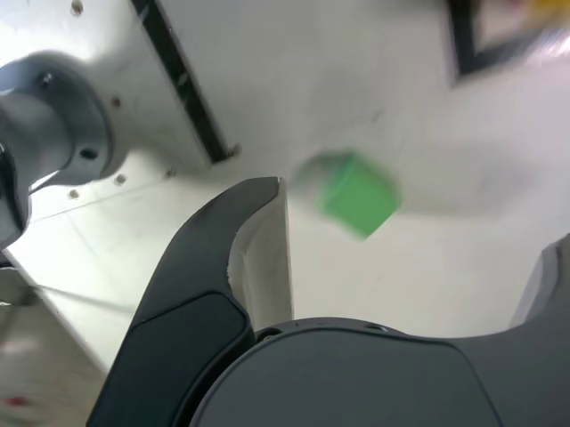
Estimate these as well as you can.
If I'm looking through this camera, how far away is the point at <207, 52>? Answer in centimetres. around 24.7 centimetres
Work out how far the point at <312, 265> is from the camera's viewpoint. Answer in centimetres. around 32.4 centimetres
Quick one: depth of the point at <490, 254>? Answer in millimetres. around 285 millimetres
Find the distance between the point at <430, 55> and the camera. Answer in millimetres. around 223 millimetres
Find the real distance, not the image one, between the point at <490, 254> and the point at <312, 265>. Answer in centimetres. around 15.0 centimetres
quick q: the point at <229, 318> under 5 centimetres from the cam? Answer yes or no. no
